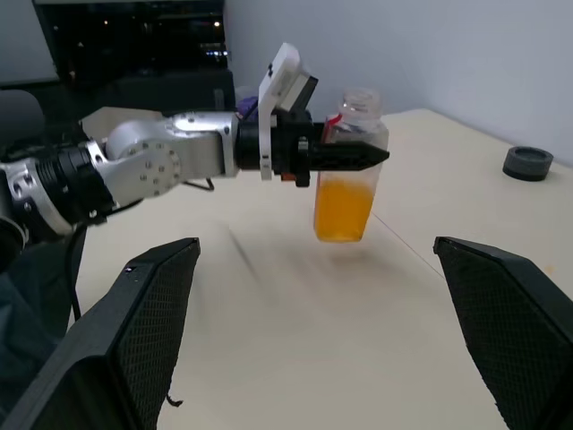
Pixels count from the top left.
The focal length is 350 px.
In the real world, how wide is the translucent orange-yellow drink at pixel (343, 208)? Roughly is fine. 6 cm
